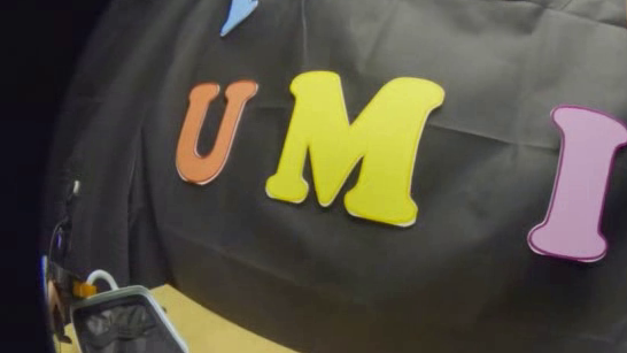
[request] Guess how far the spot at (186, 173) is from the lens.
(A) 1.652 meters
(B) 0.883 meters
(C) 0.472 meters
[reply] B
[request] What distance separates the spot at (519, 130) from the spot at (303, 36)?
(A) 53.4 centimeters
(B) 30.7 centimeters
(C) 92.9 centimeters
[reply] A
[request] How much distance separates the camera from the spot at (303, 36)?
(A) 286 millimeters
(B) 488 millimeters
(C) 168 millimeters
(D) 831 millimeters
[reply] D
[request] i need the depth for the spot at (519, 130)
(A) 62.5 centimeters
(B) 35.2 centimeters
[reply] A
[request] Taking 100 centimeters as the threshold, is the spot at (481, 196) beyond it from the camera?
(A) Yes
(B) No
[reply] B
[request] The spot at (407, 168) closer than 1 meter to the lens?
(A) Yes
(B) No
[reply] A
